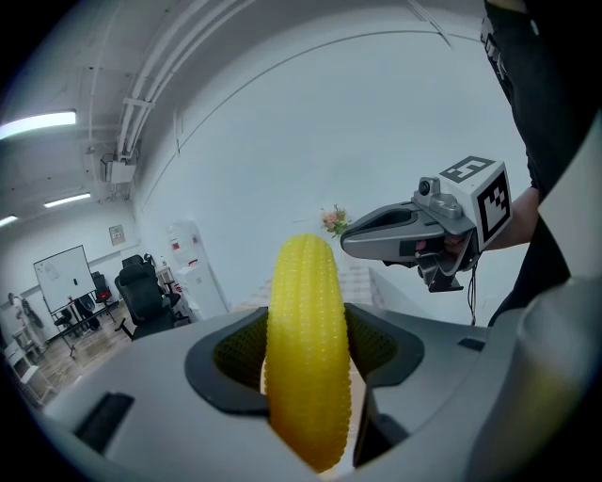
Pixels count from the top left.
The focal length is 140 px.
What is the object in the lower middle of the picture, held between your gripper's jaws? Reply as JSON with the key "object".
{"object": "corn cob"}
Can you tell how much farther the camera is from the spot at pixel (323, 215) than from the corn cob seen at (307, 349)? (in centimeters) Answer in JSON.
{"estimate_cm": 69.5}
Kindly provide the distance between the spot at pixel (200, 298) and the corn cob seen at (307, 349). (in centimeters) Answer in JSON.
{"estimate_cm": 182.5}
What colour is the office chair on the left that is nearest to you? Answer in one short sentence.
The office chair is black.
Can you tell how far the spot at pixel (225, 141) is from the camera? (in centimeters) Answer in JSON.
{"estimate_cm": 85.1}
Camera-to-spot at pixel (373, 171) range? (in centimeters) Answer in JSON.
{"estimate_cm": 60.5}
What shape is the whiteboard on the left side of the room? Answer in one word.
Rectangular
